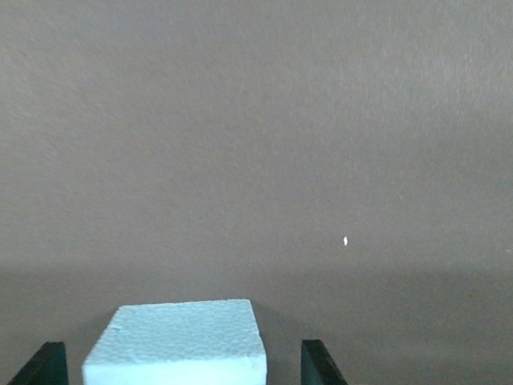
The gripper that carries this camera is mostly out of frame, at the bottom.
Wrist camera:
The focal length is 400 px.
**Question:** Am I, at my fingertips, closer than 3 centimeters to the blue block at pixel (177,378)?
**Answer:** No

